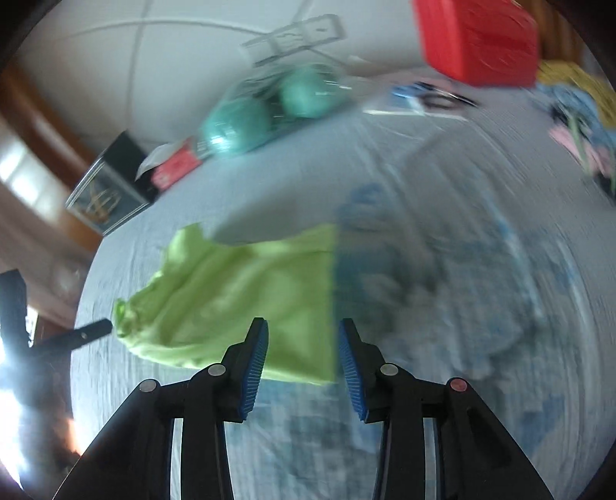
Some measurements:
<question>what depth is the spot at <423, 165> at
Use cm. Answer in JSON.</question>
<answer>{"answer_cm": 24.4}</answer>
<question>quick check: the spot at <359, 193> or the spot at <487, 263> closer to cam? Answer in JSON.</question>
<answer>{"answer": "spot at <487, 263>"}</answer>
<question>Distance of the spot at <309, 109> from the lens in cm? Answer in JSON.</question>
<answer>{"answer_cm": 31.8}</answer>
<question>Could you check which is nearer to the camera, the spot at <336, 428> or the spot at <270, 98>? Answer in JSON.</question>
<answer>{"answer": "spot at <336, 428>"}</answer>
<question>In this picture, how far from the camera is the spot at <318, 422> in cm? Answer in JSON.</question>
<answer>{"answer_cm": 16.4}</answer>
